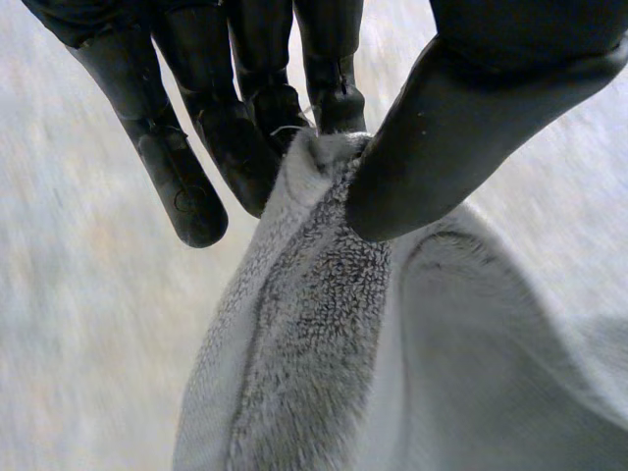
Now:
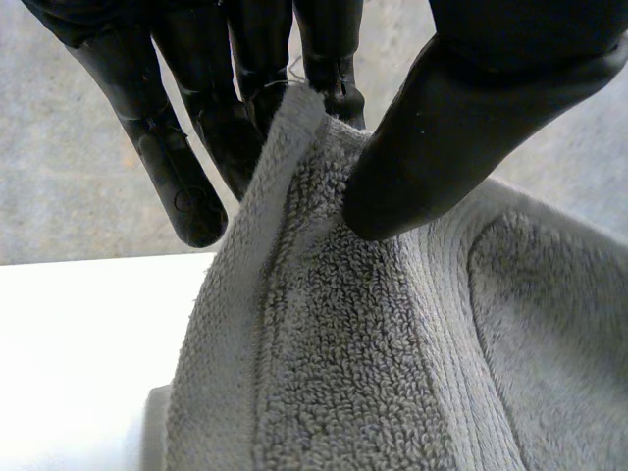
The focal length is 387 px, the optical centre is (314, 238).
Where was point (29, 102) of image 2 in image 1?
[82, 387]
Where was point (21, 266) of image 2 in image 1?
out of view
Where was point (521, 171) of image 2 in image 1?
[604, 343]
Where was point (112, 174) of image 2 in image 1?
[160, 445]
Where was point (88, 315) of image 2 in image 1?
out of view
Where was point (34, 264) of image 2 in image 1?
out of view
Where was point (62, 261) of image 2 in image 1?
out of view
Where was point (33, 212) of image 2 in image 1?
out of view
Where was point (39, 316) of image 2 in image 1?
out of view
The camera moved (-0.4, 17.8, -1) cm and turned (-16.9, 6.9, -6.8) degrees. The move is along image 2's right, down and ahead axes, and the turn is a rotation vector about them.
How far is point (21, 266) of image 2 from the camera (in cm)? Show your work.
Match in image 1: out of view, so can't triangulate
Depth ≈ 50.0 cm
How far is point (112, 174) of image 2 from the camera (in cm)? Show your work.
Match in image 1: (160, 445)
Lens distortion: small
Without the rotation = (160, 445) rotated by (16.9, -6.9, 6.8) degrees = (105, 302)
Parallax in y = 302 − 174 = 128 px
Pixels from centre = 302 − 238 = 64 px
Depth = (focal length × move down − pixels from centre × move ahead) / parallax = (387 × 17.8 − 64 × (-1)) / 128 = (6888.6 − (-64)) / 128 = 6952.6 / 128 = 54.3 cm
